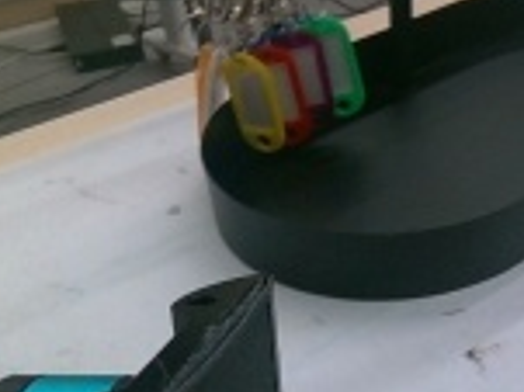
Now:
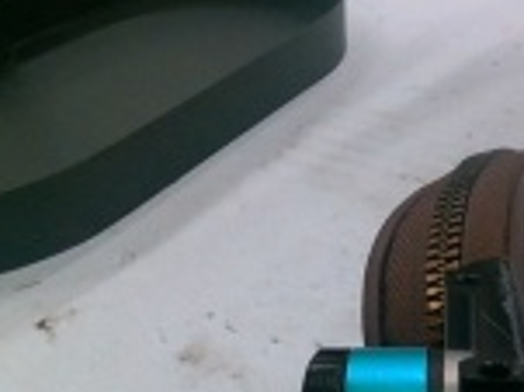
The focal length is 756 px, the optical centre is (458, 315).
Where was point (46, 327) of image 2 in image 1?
[476, 358]
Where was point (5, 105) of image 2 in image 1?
[412, 130]
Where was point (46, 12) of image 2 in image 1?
[443, 43]
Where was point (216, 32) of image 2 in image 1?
out of view
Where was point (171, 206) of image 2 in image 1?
out of view
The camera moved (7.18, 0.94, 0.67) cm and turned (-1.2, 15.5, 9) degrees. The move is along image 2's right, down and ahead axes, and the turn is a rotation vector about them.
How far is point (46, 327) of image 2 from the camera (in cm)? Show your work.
Same point in image 1: (476, 358)
Lens distortion: small
Corrected for the turn = (476, 358) rotated by (1.2, -15.5, -9) degrees = (274, 356)
Disparity in x = 274 - 46 = 228 px
Pixels from centre = 274 - 458 = -184 px
Depth = (focal length * move right - pixels from centre * move ahead) / disparity = (756 * 7.18 - (-184) * 0.67) / 228 = (5428.08 - (-123.28)) / 228 = 5551.36 / 228 = 24.3 cm
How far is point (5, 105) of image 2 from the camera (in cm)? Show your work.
Same point in image 1: (412, 130)
Lens distortion: too large to triangulate
Estimated depth ≈ 34.3 cm
